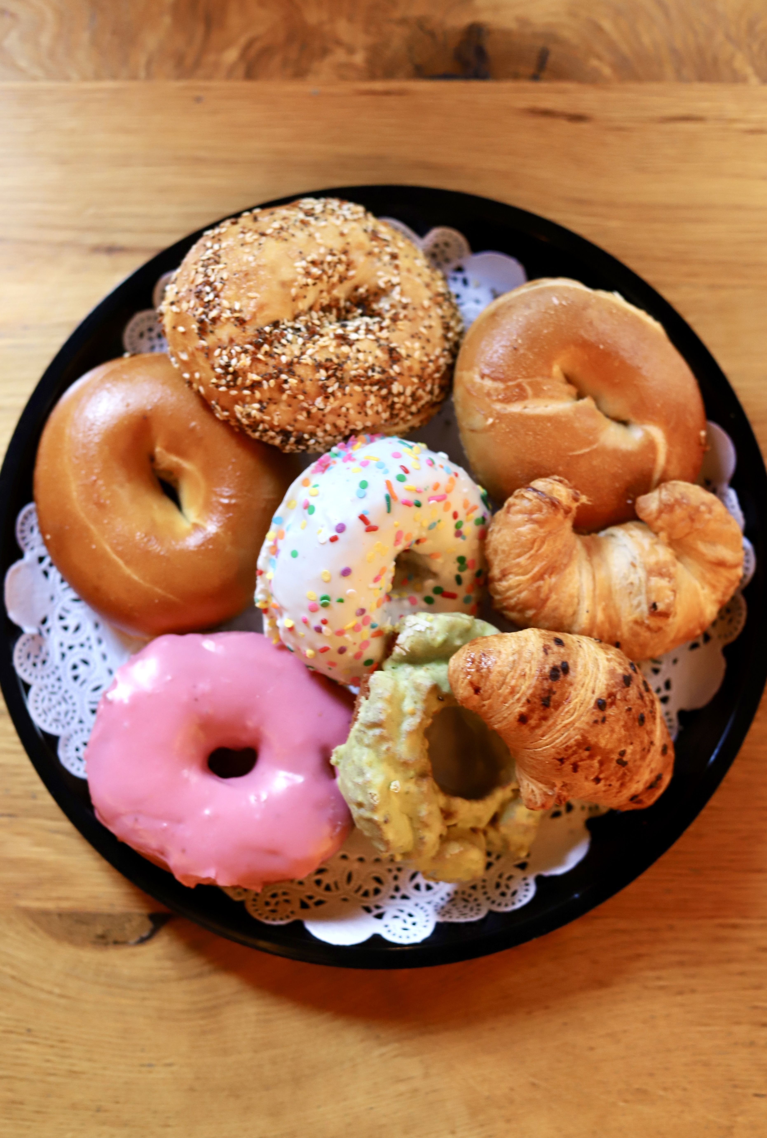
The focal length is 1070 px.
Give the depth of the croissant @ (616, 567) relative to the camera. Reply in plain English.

The croissant @ (616, 567) sits about 419 mm away.

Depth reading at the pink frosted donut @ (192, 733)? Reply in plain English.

Maybe 425 mm.

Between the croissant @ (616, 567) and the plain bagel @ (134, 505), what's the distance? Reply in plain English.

194 mm

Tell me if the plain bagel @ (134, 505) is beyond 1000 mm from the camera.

no

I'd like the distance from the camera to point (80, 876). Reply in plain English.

Depth: 465 mm.

